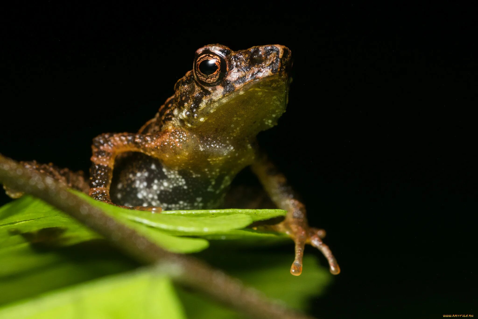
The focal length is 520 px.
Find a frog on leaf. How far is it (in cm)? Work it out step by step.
Location: (202, 145)
Opposite edges: (11, 195), (283, 111)
Span in the image = sqrt((283 - 11)**2 + (195 - 111)**2) = 285 px
Actual span ~ 2.4 cm
Distance from the camera = focal length * actual span / span in the image = 520 * 2.4 / 285 = 4.4 cm
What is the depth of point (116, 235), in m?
0.023
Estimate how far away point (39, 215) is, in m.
0.027
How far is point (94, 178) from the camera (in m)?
0.041
